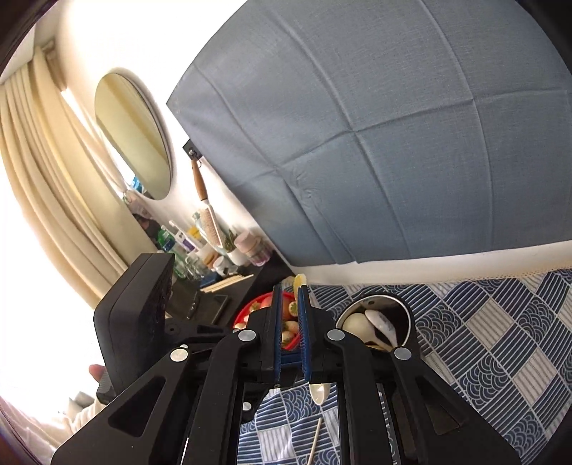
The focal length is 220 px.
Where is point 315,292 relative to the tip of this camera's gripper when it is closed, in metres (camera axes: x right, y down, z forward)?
(0.075, 0.101, 0.417)

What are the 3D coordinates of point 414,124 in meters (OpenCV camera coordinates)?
(0.189, -0.165, 0.249)

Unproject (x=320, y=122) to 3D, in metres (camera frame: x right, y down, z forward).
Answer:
(0.058, -0.191, 0.326)

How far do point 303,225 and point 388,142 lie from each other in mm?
295

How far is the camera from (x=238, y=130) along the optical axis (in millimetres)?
416

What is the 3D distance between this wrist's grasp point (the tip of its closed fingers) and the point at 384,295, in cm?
18.0

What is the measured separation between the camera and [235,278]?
0.69 m

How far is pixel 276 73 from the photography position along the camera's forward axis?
29.2 centimetres

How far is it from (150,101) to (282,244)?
0.59m

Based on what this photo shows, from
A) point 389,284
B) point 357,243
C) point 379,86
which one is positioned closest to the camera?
point 379,86

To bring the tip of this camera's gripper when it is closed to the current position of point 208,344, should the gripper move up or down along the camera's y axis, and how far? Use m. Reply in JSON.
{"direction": "down", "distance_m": 0.053}

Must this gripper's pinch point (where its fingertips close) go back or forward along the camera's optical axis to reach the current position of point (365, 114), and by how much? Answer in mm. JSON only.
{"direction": "forward", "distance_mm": 151}

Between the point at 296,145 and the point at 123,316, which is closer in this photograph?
the point at 123,316

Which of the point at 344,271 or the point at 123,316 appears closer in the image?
the point at 123,316

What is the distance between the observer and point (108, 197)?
79.9cm

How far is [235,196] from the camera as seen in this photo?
59.0 centimetres

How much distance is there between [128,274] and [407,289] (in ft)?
1.51

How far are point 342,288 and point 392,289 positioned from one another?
127mm

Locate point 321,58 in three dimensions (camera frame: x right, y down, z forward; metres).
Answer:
(0.055, -0.266, 0.242)

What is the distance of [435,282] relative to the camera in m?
0.38

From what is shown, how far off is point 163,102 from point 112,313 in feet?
1.98

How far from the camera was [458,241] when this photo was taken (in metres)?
0.34

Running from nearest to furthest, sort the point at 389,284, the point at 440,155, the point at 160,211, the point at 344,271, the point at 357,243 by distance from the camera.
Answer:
the point at 440,155, the point at 389,284, the point at 357,243, the point at 344,271, the point at 160,211

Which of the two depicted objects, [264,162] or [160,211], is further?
[160,211]

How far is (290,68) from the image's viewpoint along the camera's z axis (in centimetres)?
27.5

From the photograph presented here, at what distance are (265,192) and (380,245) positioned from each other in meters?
0.30

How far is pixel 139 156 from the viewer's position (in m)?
0.73
